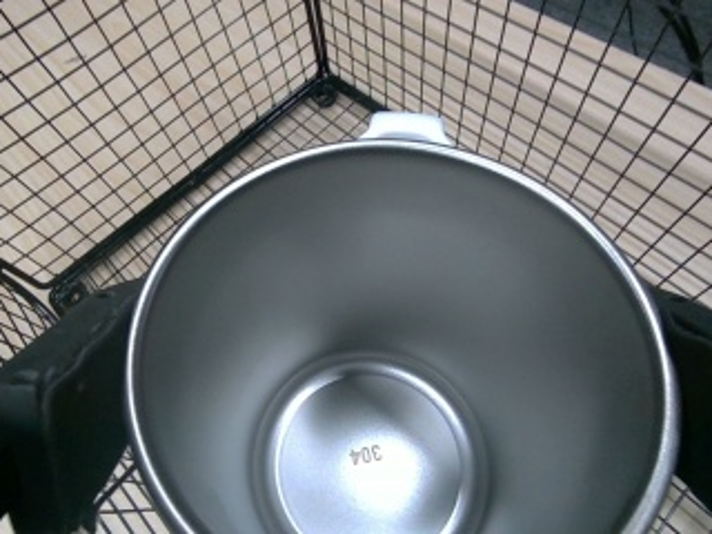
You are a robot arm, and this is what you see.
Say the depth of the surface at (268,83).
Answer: Its depth is about 27.9cm.
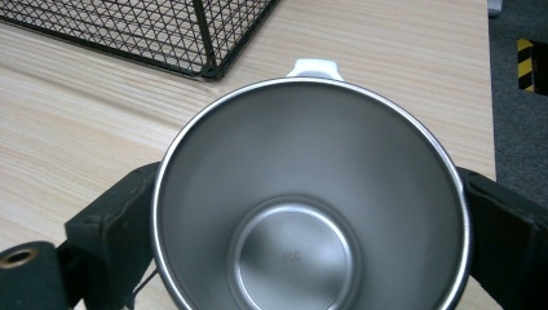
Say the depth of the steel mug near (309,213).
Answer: Its depth is about 10.5cm.
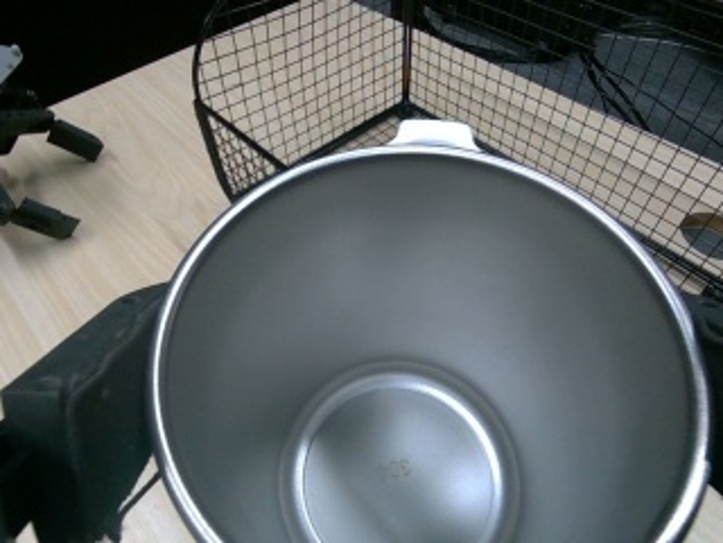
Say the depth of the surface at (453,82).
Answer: Its depth is about 50.4cm.
